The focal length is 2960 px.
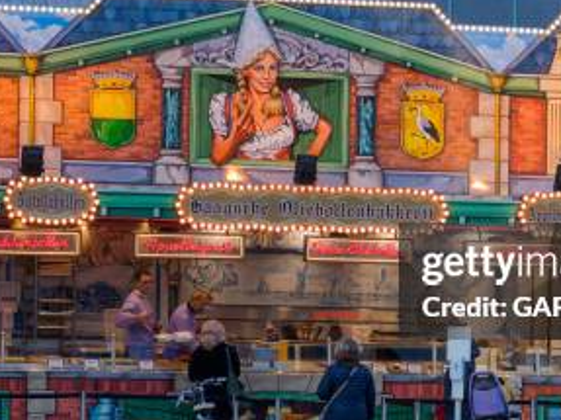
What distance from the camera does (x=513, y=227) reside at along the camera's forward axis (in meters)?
33.8

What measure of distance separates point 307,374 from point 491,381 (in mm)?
3650

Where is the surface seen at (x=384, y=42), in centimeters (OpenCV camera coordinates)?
(116, -188, 3321)

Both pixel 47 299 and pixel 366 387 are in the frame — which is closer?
pixel 366 387

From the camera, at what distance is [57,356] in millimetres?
33207

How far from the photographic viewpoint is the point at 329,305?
3616 centimetres

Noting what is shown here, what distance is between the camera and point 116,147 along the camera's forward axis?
32.4 meters

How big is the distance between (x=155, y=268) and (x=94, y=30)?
4255mm

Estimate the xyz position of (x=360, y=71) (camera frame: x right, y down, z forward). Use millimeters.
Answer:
(894, -1549, 33066)

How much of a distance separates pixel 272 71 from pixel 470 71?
239 cm

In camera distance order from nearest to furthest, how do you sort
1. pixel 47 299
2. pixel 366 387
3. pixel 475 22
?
pixel 366 387 < pixel 47 299 < pixel 475 22

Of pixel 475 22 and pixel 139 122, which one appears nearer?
pixel 139 122

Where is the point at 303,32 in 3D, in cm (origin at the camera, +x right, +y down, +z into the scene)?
(26, -197, 3284)

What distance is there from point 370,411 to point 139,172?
4299 millimetres

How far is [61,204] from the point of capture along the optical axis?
103 feet

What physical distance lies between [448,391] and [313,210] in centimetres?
278

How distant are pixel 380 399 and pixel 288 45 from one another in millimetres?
4035

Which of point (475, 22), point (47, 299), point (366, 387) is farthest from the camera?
point (475, 22)

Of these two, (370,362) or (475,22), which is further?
(475,22)

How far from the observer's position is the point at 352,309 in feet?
119

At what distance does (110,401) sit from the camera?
31869mm

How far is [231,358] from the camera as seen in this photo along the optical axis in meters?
30.9

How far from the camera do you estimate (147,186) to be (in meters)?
32.3
